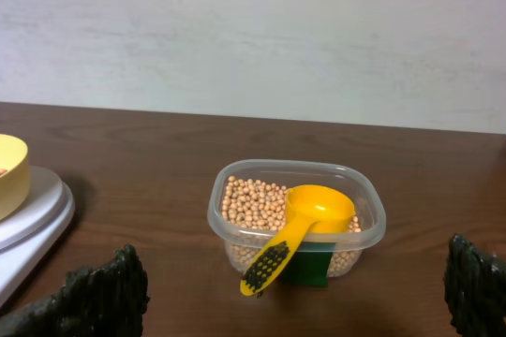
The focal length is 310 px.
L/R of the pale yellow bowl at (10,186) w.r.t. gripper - Left
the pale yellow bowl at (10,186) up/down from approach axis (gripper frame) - Down 0.052 metres
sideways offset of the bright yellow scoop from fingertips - Right 0.031 metres
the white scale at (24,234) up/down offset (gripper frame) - Down 0.095 metres
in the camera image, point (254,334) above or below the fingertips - Below
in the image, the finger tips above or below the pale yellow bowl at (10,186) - Below
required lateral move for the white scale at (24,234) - Left
